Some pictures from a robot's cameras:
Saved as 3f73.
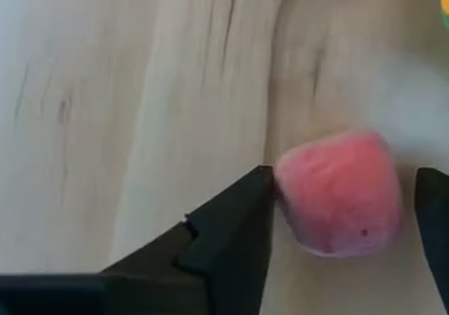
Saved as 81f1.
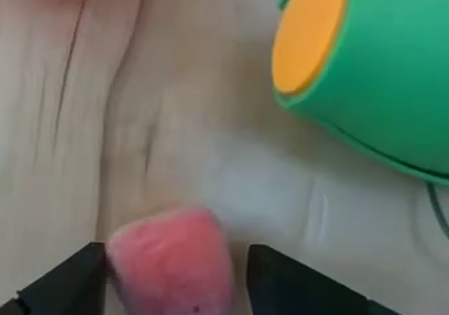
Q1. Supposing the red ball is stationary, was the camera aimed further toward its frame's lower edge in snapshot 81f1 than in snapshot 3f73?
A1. no

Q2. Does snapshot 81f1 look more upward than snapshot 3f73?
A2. yes

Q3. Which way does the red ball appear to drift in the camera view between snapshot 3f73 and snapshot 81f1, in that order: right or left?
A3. left

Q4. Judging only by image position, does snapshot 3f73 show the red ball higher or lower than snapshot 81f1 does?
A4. higher

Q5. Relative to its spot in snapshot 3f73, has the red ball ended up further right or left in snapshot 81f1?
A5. left

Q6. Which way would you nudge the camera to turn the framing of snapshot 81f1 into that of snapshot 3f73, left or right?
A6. left

